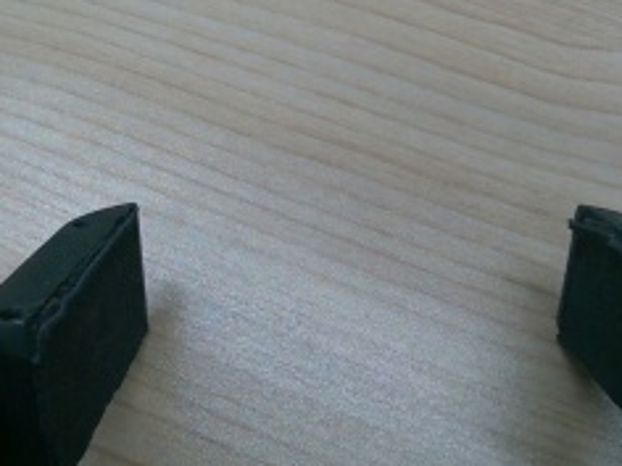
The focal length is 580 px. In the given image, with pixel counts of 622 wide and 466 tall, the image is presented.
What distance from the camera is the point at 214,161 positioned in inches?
4.65

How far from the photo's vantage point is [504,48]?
0.436ft

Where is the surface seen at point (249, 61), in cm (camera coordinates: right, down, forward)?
(-1.4, -3.9, 13.0)

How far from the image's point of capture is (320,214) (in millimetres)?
114

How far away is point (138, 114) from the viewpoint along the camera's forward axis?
0.403 ft

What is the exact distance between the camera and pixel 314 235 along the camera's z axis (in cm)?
11.2

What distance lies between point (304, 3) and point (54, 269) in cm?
9.9

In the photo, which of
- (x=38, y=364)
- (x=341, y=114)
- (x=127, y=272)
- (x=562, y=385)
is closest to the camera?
(x=38, y=364)

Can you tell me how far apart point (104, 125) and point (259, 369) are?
0.205 feet

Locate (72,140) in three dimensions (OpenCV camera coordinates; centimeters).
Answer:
(-5.1, -2.0, 12.0)

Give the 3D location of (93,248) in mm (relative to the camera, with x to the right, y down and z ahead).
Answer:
(-26, 2, 69)

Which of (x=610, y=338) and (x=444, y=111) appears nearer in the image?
(x=610, y=338)

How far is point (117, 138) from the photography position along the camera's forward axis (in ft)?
0.394

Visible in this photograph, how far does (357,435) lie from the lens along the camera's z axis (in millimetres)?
97

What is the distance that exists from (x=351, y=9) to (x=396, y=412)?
9.4 cm

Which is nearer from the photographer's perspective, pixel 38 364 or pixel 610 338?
pixel 38 364

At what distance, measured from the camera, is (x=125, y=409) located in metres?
0.097

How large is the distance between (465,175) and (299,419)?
0.192ft

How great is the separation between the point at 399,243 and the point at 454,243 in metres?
0.011

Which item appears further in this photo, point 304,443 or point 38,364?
point 304,443

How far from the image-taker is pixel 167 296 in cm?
10.6

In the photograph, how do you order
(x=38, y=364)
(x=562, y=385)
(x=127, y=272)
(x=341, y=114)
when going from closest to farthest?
1. (x=38, y=364)
2. (x=127, y=272)
3. (x=562, y=385)
4. (x=341, y=114)
